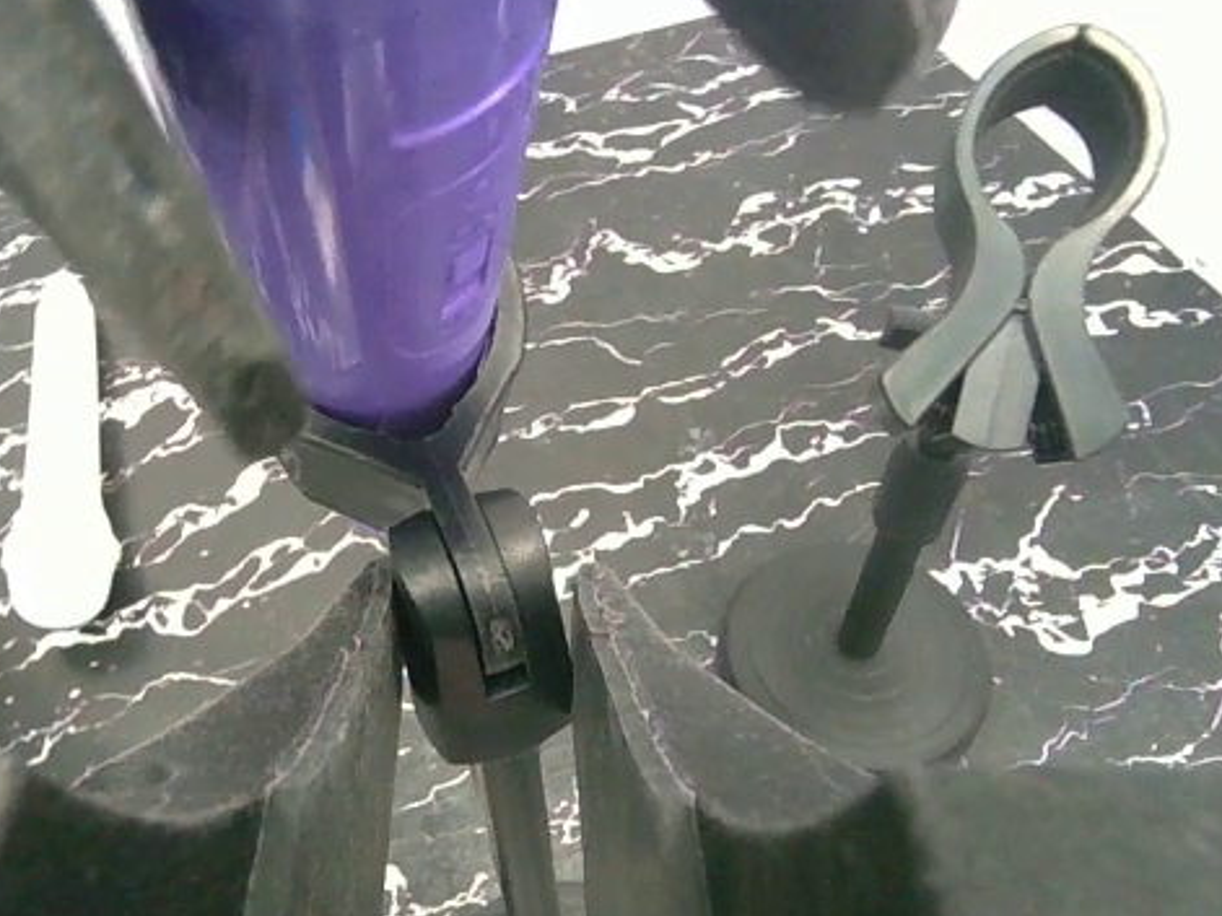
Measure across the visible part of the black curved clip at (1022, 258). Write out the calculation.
Physical size ≈ 9.5 cm
Opposite edges: (995, 449), (1056, 30)
Apparent size = √((1056 − 995)² + (449 − 30)²) = 423 px
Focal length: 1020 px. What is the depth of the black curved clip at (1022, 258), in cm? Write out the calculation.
Depth = focal length × physical size ÷ apparent size = 1020 × 9.5 ÷ 423 = 22.9 cm
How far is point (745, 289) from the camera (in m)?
0.58
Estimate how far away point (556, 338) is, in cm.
56.7
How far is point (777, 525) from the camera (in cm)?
47.9
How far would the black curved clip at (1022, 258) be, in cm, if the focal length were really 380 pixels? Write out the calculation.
Depth = focal length × physical size ÷ apparent size = 380 × 9.5 ÷ 423 = 8.5 cm
